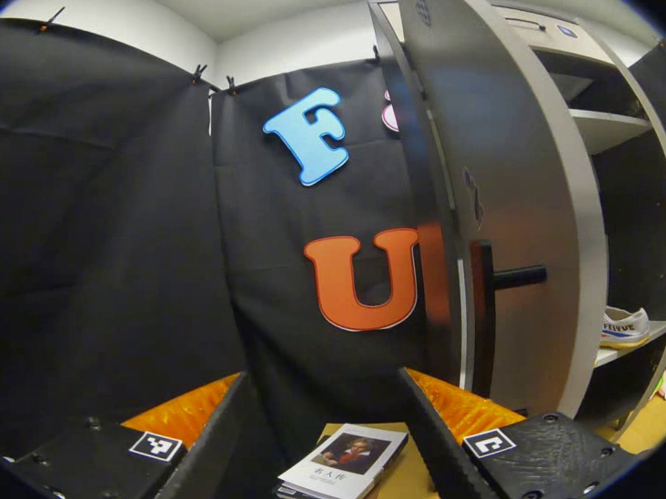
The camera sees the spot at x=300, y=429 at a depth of 87 cm.
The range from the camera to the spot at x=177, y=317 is 68 cm.
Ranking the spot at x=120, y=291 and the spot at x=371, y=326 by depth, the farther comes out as the spot at x=371, y=326.
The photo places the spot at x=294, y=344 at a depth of 87 cm.
